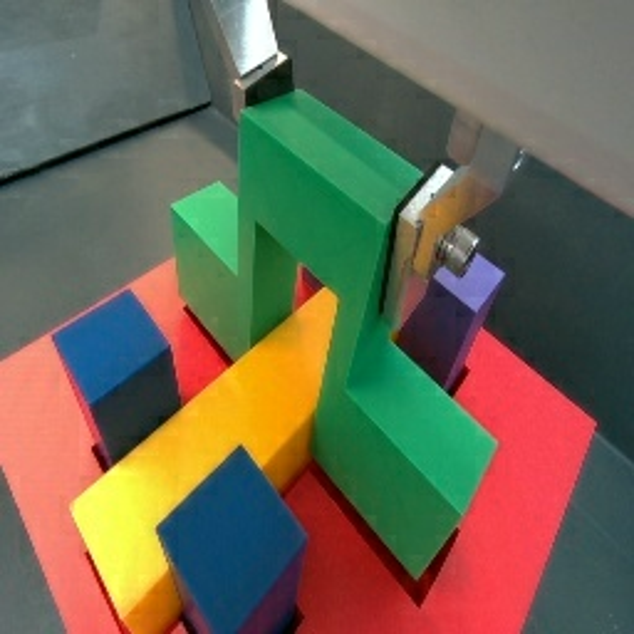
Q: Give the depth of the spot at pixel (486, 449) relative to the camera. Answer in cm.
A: Roughly 13.2 cm from the viewpoint.
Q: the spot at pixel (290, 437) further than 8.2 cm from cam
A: yes
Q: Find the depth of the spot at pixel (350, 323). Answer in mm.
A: About 123 mm.
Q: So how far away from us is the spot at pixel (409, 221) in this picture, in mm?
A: The spot at pixel (409, 221) sits about 98 mm away.
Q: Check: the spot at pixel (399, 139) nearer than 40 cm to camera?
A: yes
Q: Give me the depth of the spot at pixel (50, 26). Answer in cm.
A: I'd say 37.6 cm.
